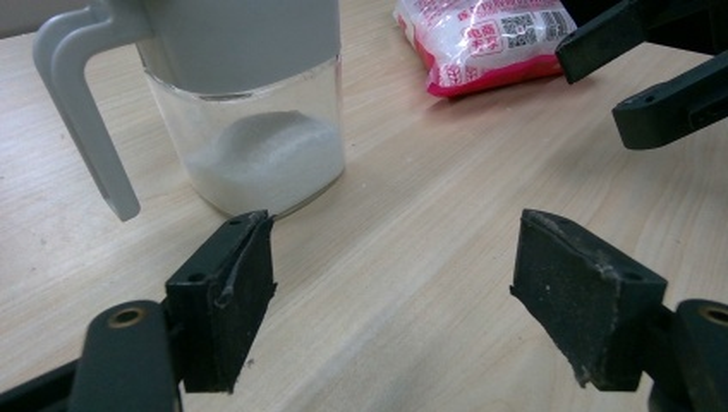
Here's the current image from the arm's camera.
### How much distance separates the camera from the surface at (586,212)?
approximately 19 cm

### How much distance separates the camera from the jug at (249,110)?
approximately 14 cm

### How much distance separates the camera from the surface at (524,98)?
approximately 28 cm

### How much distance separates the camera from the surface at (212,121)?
approximately 14 cm

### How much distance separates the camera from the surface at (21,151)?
approximately 23 cm

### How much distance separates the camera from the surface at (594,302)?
approximately 7 cm

